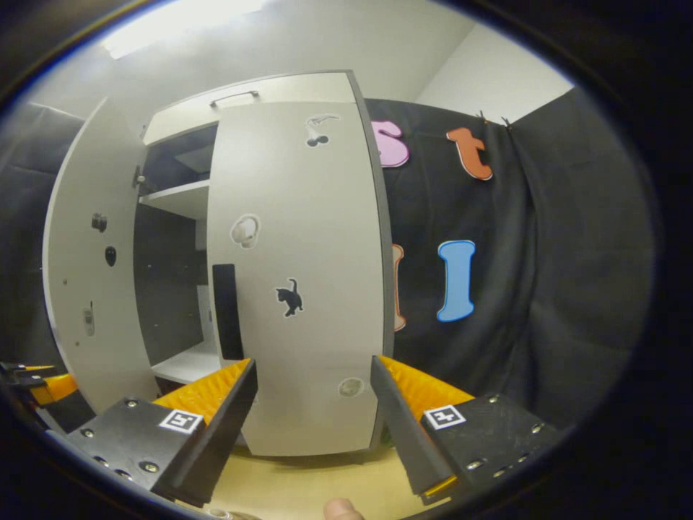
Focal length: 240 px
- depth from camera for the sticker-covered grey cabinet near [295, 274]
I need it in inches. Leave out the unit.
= 12.7
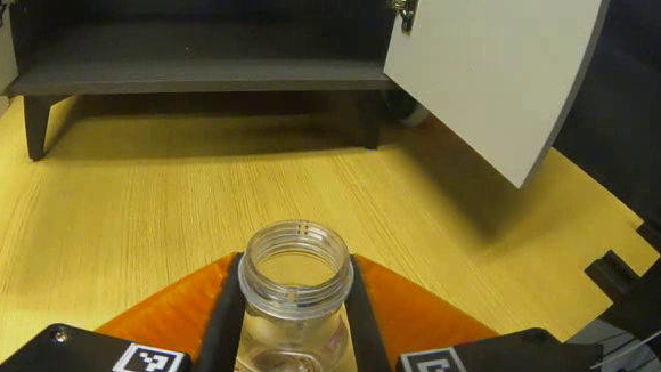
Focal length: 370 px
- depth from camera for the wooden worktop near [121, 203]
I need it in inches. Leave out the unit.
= 13.3
